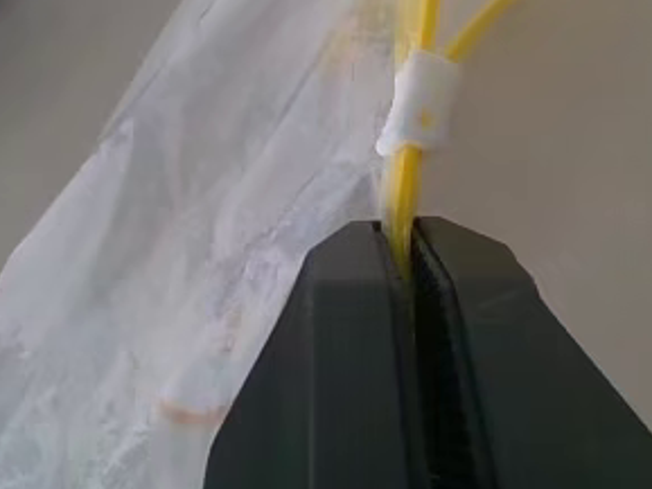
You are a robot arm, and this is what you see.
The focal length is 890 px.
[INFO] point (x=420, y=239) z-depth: 9 cm
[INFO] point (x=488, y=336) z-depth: 7 cm
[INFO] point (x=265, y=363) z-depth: 7 cm
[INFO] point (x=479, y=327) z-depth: 7 cm
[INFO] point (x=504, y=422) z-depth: 7 cm
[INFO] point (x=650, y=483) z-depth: 6 cm
